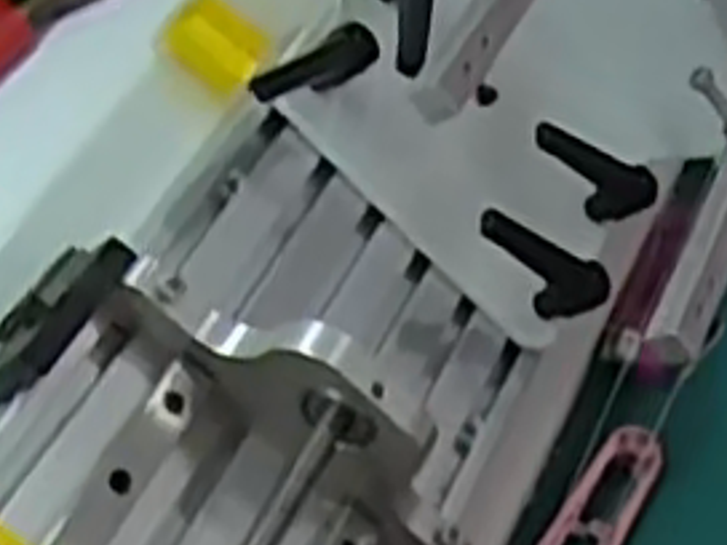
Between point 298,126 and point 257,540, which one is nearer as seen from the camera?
point 257,540

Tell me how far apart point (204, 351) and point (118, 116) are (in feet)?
0.34

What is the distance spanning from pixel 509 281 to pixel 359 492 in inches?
3.65

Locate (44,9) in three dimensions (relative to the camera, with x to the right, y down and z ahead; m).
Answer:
(-0.093, -0.077, 0.468)

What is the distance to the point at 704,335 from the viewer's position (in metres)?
0.38

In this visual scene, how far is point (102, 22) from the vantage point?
0.47 metres

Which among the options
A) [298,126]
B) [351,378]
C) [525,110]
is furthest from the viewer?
[525,110]

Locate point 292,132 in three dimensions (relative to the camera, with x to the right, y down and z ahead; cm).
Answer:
(-2.0, -4.0, 45.3)

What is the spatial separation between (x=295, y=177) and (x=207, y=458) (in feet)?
0.29

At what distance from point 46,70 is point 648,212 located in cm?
19.1

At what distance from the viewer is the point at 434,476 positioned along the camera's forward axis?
460 millimetres

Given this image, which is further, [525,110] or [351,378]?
[525,110]

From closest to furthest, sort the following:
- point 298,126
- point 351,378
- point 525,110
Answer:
1. point 351,378
2. point 298,126
3. point 525,110

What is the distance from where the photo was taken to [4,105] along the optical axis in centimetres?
45.7

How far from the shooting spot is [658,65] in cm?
49.2

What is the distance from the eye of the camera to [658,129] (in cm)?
51.5

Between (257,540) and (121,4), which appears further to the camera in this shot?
(121,4)

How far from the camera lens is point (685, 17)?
1.571ft

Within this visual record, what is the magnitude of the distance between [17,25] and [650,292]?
248mm

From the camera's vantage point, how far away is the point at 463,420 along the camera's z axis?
46.3 centimetres

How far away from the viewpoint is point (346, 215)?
46.5 cm

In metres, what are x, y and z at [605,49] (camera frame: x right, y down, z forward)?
(0.077, -0.071, 0.494)

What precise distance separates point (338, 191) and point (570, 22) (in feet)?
0.32
